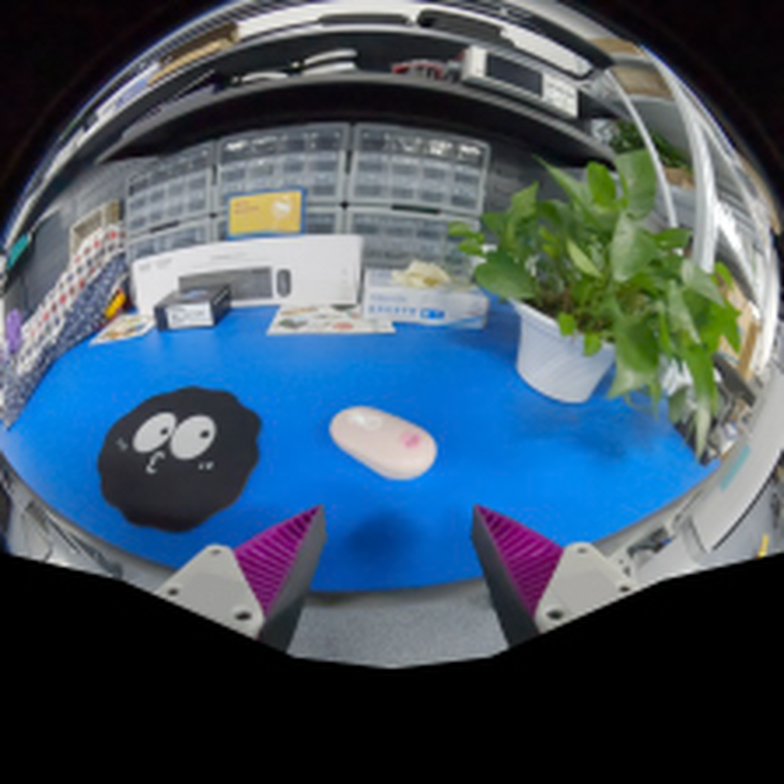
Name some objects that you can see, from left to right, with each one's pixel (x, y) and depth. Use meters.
1. black mouse pad: [176, 460], 0.234 m
2. small black box: [183, 309], 0.450 m
3. yellow card: [260, 211], 0.455 m
4. sticker sheet: [295, 320], 0.513 m
5. white electronic device: [316, 267], 0.534 m
6. pink computer mouse: [390, 446], 0.252 m
7. white tissue box: [453, 306], 0.525 m

